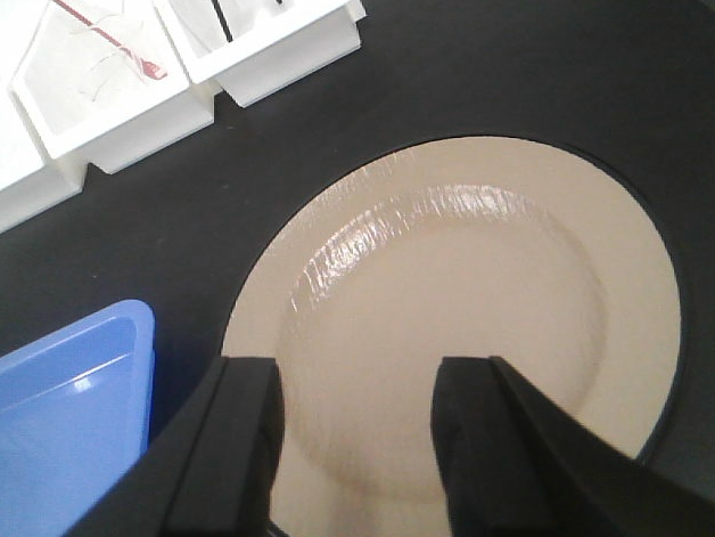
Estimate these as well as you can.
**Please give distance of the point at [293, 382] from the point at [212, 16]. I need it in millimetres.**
About 388 mm.

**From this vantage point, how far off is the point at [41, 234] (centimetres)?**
About 56.8 cm.

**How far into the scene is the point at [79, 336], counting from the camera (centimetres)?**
About 39.6 cm.

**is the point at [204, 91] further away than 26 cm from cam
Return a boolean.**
True

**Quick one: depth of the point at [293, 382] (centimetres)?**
About 29.5 cm.

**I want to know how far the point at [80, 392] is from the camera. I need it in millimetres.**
About 405 mm.

